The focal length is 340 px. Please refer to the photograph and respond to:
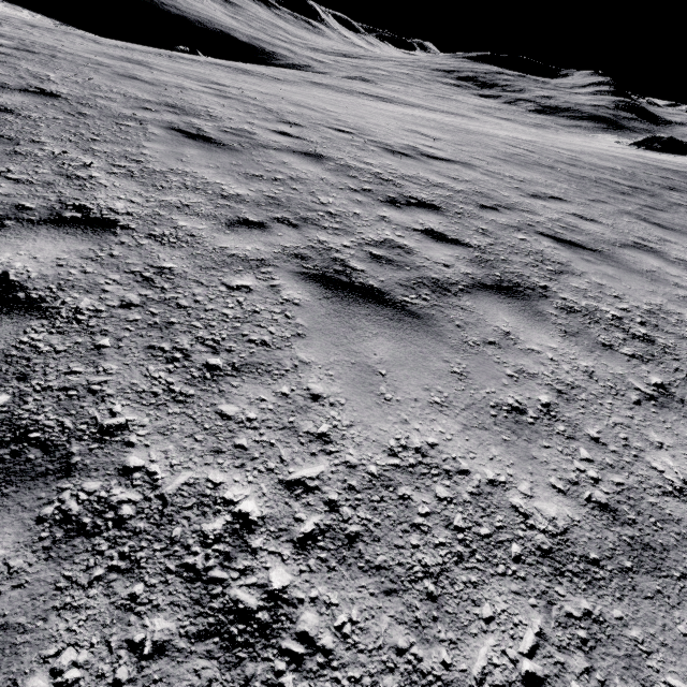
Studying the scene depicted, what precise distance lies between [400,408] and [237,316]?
127 centimetres

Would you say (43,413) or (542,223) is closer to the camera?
(43,413)

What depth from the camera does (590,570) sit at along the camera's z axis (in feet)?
5.27

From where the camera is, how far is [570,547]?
167cm

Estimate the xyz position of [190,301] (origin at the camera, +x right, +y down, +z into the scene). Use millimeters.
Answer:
(-1068, -296, 2398)

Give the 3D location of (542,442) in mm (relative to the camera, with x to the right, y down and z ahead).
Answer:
(1232, 614, 2125)

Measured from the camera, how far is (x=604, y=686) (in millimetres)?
1297

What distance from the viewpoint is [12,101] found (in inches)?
178

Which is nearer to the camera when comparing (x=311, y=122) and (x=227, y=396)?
(x=227, y=396)

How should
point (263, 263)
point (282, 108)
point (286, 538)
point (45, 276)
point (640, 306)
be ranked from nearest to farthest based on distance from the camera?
point (286, 538) < point (45, 276) < point (263, 263) < point (640, 306) < point (282, 108)

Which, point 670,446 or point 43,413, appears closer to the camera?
point 43,413

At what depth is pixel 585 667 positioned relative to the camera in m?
1.33

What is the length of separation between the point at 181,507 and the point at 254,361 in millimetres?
900

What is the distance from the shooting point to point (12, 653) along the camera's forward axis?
1.05 metres

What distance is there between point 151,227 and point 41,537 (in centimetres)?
252

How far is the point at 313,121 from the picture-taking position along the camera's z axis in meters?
7.91

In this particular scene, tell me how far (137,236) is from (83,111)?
146 inches

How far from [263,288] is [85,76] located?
23.5 feet

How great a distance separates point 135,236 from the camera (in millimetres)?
2842

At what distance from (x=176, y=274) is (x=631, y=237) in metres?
7.43

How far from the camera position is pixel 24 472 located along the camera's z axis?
1.41 m

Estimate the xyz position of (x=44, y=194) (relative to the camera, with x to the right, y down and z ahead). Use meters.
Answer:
(-2.63, -1.31, 3.02)

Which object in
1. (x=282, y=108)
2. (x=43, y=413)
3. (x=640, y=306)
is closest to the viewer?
(x=43, y=413)
